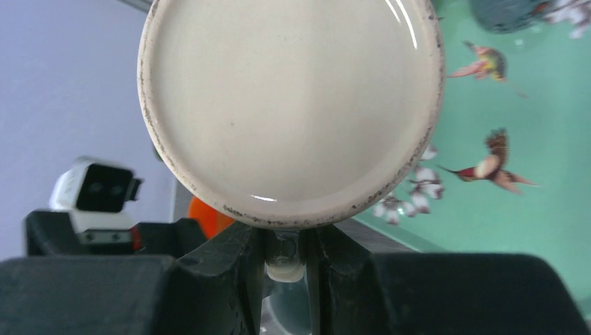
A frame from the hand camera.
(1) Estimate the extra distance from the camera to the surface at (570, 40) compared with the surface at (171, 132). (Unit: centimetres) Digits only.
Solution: 16.7
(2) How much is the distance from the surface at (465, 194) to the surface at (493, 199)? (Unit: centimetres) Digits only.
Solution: 2.3
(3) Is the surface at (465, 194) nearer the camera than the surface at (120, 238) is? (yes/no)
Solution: No
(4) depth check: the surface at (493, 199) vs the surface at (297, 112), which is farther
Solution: surface at (493, 199)
